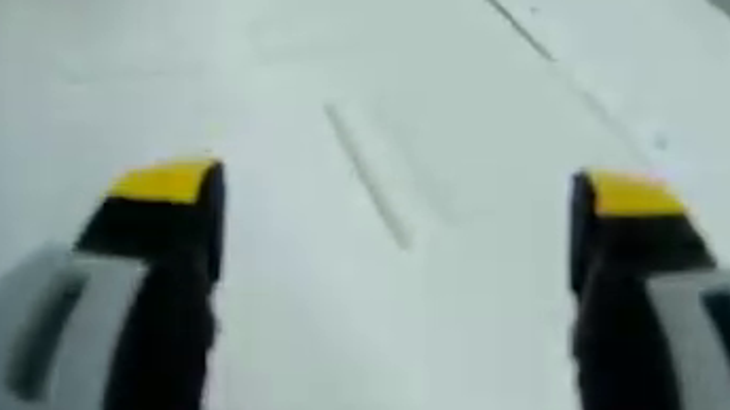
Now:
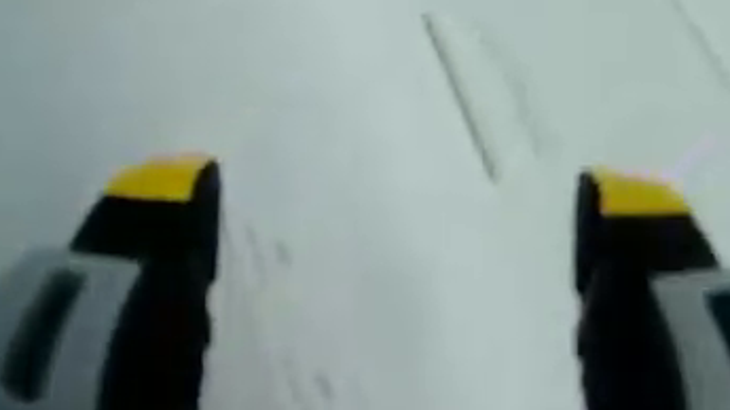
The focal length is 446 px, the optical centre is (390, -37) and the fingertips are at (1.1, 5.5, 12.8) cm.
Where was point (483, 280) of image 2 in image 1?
[405, 333]
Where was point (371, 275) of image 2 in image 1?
[301, 334]
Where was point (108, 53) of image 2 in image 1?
[36, 138]
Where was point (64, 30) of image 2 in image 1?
out of view
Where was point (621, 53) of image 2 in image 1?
[514, 127]
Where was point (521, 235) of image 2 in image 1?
[435, 292]
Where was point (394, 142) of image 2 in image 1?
[307, 218]
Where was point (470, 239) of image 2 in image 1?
[388, 299]
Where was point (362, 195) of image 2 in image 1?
[283, 265]
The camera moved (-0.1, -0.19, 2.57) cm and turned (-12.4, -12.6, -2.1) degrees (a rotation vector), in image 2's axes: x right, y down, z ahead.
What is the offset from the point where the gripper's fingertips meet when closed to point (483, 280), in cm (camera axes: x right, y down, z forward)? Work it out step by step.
Match in image 1: (405, 333)
Lens distortion: too large to triangulate
Depth ≈ 14.9 cm
Right of the camera ≈ 3.9 cm
Down from the camera ≈ 13.3 cm
From the fingertips = (right, down, depth) − fingertips = (3.9, 13.3, 14.9) − (1.1, 5.5, 12.8) = (2.8, 7.8, 2.1) cm
Would closing now pinch that exact spot? no
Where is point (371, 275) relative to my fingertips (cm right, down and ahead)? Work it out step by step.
Match in image 1: (301, 334)
Lens distortion: too large to triangulate
Depth ≈ 14.6 cm
Right of the camera ≈ -0.8 cm
Down from the camera ≈ 12.5 cm
From the fingertips = (right, down, depth) − fingertips = (-0.8, 12.5, 14.6) − (1.1, 5.5, 12.8) = (-1.9, 7.0, 1.8) cm
Would closing now pinch that exact spot? no
